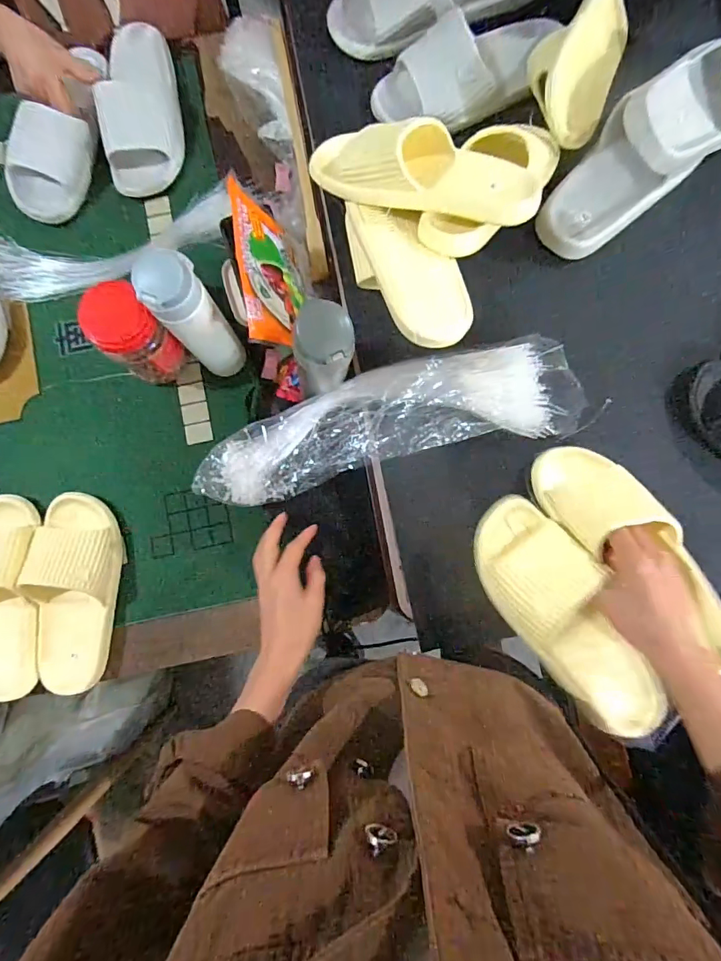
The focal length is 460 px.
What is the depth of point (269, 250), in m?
0.527
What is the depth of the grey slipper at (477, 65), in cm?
57.7
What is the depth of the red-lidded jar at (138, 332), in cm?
60.6
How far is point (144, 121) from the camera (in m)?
0.671
